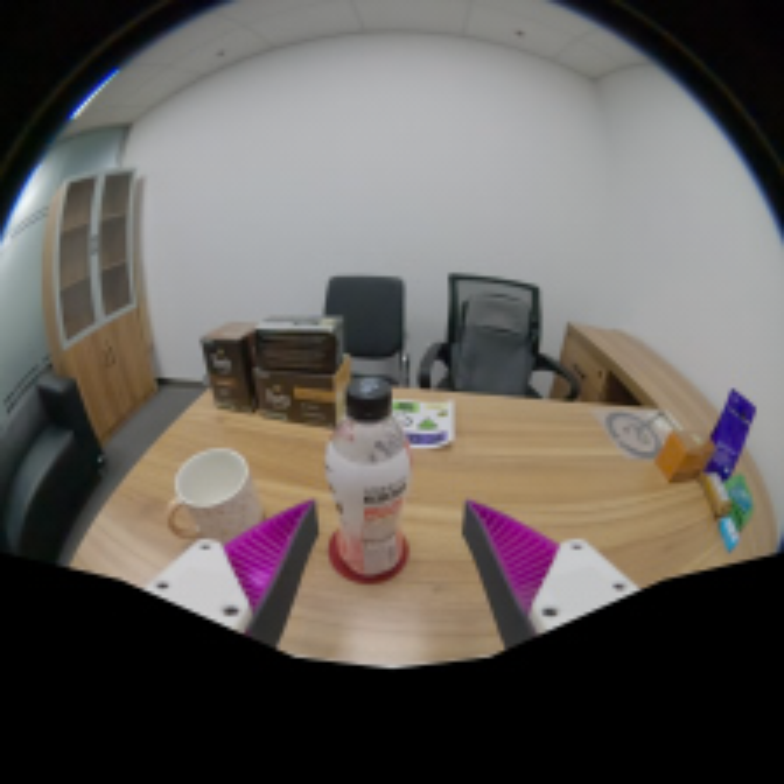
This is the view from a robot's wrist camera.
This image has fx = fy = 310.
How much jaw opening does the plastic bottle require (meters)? 0.055 meters
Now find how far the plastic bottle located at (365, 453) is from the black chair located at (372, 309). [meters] 1.260 meters
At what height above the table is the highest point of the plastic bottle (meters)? 0.217 meters
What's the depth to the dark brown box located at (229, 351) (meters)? 0.466 meters
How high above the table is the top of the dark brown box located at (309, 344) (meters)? 0.169 meters
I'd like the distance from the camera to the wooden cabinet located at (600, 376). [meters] 0.957 meters
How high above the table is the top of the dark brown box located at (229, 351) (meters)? 0.148 meters
